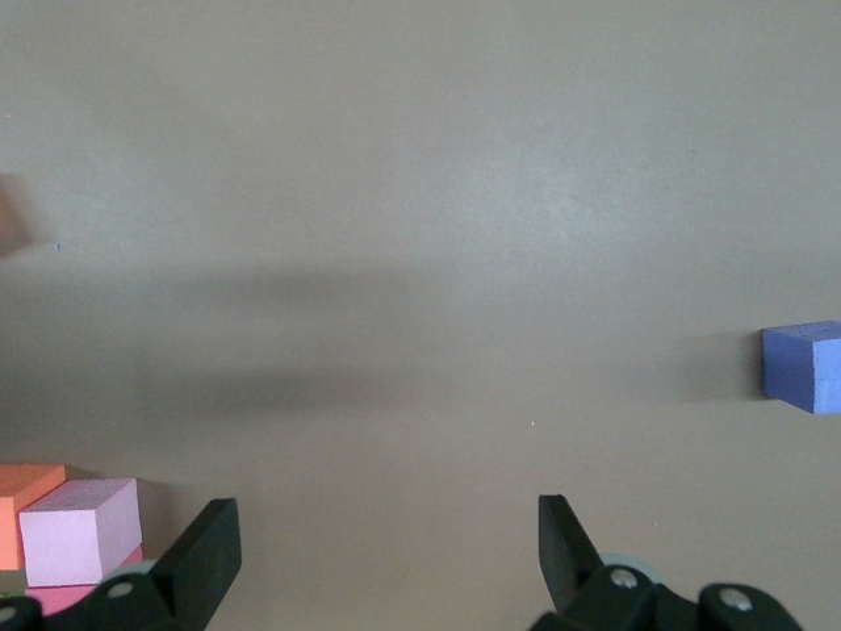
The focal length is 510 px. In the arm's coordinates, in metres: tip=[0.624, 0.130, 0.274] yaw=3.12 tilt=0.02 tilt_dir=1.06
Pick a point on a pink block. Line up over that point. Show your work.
Pink block: pixel (54, 598)
Going straight down, the gripper lands at: (410, 344)
Gap right in the picture ≈ -0.287 m
Gap up in the picture ≈ -0.193 m
Picture right, in the arm's axes = (cos(yaw), sin(yaw)) = (cos(3.12), sin(3.12)) = (-1.000, 0.022)
Picture up, in the arm's axes = (-sin(yaw), cos(yaw)) = (-0.022, -1.000)
Move = gap right × picture right + gap up × picture up = -0.287 × (-1.000, 0.022) + (-0.193) × (-0.022, -1.000) = (0.291, 0.187) m
Target = tip + move = (0.624, 0.130) + (0.291, 0.187) = (0.915, 0.317) m
Length of the move = √(0.291² + 0.187²) = 0.346 m
Already lined up (within 0.02 m)? 0.346 ≥ 0.02, so no
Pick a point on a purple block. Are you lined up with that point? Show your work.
Purple block: pixel (80, 531)
Going straight down, the gripper lands at: (410, 344)
Gap right in the picture ≈ -0.260 m
Gap up in the picture ≈ -0.137 m
Picture right, in the arm's axes = (cos(yaw), sin(yaw)) = (cos(3.12), sin(3.12)) = (-1.000, 0.022)
Picture up, in the arm's axes = (-sin(yaw), cos(yaw)) = (-0.022, -1.000)
Move = gap right × picture right + gap up × picture up = -0.260 × (-1.000, 0.022) + (-0.137) × (-0.022, -1.000) = (0.263, 0.131) m
Target = tip + move = (0.624, 0.130) + (0.263, 0.131) = (0.887, 0.261) m
Length of the move = √(0.263² + 0.131²) = 0.294 m
Lined up (within 0.02 m)? 0.294 ≥ 0.02, so no
